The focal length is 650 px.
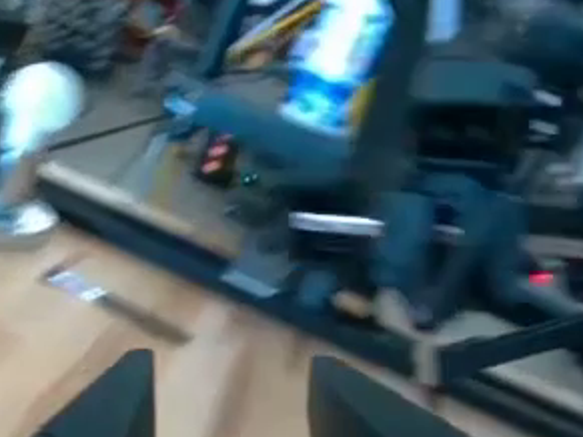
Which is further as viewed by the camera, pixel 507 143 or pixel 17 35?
pixel 17 35

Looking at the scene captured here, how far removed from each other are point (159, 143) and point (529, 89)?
28.68 inches

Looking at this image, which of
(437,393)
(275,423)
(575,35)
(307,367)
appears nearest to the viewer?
(575,35)

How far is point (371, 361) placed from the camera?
0.622m

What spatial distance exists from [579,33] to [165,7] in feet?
15.689

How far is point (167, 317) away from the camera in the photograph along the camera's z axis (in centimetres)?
52.5

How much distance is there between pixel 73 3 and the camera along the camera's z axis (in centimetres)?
447.2

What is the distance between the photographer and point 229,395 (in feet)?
1.495

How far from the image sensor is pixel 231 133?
92.6 centimetres

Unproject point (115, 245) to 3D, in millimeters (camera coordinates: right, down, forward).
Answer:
(-173, 26, 619)

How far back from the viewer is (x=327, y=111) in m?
0.904

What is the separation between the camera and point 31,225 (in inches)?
21.25

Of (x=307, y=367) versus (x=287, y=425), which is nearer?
(x=287, y=425)

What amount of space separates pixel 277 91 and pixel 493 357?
59.2cm

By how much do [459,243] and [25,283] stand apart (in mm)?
319

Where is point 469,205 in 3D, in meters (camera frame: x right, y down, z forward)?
(0.088, -0.006, 0.348)

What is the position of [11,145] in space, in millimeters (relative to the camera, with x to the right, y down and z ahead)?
(-234, -62, 517)

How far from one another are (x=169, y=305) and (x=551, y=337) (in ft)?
1.117

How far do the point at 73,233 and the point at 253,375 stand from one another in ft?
0.772

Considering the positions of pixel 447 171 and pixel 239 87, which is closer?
pixel 447 171

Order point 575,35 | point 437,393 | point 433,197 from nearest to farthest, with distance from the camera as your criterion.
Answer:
1. point 433,197
2. point 575,35
3. point 437,393

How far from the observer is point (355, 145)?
24.59 inches

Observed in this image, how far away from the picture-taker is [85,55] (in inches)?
182.79
